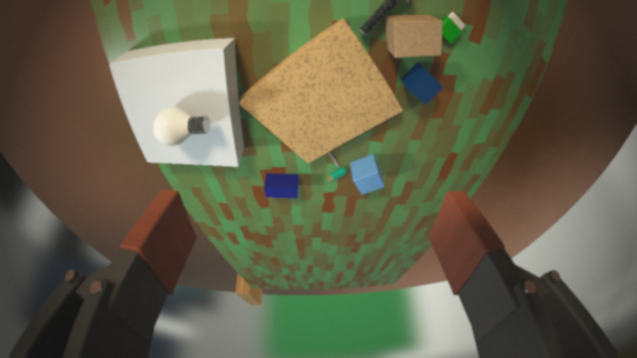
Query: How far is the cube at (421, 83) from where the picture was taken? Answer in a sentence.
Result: That's 11.6 in.
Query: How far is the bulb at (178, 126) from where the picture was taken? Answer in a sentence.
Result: That's 10.7 in.
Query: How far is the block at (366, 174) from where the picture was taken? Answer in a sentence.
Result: That's 16.9 in.
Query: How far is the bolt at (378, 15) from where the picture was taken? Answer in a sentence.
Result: That's 9.5 in.
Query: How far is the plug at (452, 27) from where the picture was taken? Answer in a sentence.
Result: That's 9.7 in.
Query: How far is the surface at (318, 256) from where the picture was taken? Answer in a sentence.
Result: That's 32.6 in.
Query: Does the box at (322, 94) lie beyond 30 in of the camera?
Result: no
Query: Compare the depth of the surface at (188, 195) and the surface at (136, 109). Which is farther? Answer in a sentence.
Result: That's the surface at (188, 195).
